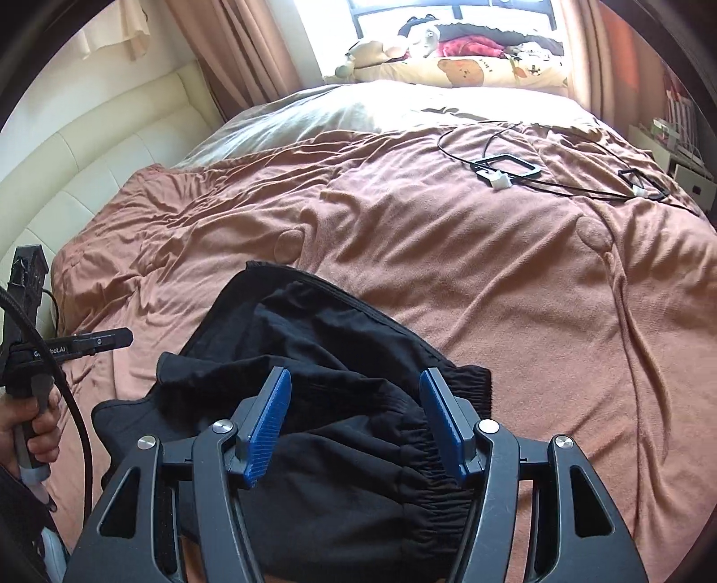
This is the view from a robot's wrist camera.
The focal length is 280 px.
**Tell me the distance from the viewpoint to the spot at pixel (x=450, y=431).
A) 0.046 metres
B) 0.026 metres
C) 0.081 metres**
C) 0.081 metres

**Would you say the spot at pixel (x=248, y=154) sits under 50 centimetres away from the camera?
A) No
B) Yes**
A) No

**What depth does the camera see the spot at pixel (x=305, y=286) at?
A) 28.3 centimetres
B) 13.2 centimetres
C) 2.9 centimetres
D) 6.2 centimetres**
A) 28.3 centimetres

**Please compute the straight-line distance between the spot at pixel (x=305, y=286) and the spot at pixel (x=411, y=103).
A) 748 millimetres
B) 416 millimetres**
A) 748 millimetres

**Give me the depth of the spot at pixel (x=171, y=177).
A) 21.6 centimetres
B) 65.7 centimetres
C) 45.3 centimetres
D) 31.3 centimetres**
B) 65.7 centimetres

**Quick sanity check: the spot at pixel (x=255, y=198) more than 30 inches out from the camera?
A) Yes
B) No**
B) No

